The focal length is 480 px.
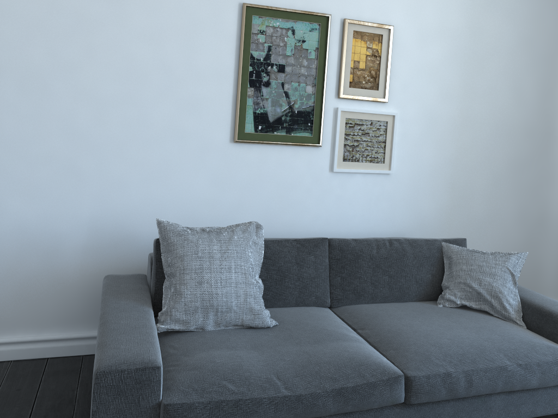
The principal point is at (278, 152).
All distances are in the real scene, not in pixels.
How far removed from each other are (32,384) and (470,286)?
2302 mm

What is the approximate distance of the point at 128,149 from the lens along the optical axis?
2652mm

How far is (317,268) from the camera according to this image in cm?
261

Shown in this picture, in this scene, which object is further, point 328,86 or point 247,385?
point 328,86

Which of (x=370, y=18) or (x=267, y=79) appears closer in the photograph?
(x=267, y=79)

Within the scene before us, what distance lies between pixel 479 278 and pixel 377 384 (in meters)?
1.08

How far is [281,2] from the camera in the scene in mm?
2874

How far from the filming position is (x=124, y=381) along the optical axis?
5.21 ft

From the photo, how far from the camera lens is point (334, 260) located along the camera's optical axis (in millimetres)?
2667

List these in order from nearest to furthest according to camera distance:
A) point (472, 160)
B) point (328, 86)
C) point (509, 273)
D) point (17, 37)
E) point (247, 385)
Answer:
point (247, 385) < point (17, 37) < point (509, 273) < point (328, 86) < point (472, 160)

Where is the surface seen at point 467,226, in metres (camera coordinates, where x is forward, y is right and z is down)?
(3.41, 1.34, 0.53)

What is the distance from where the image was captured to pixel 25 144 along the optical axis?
249 centimetres

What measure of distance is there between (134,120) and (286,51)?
0.98 metres

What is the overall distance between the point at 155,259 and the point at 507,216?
2549 mm

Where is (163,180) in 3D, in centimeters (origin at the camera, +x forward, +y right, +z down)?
(272, -65, 17)

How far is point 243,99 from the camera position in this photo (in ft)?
9.28

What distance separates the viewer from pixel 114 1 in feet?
8.47

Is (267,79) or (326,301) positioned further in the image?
(267,79)

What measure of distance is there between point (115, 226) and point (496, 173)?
262 cm

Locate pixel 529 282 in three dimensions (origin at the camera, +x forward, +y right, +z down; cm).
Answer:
(362, 189, 99)

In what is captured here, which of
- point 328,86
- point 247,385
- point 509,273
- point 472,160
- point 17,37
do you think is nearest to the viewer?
point 247,385

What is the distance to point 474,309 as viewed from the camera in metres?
2.69

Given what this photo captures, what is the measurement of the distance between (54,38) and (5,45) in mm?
232
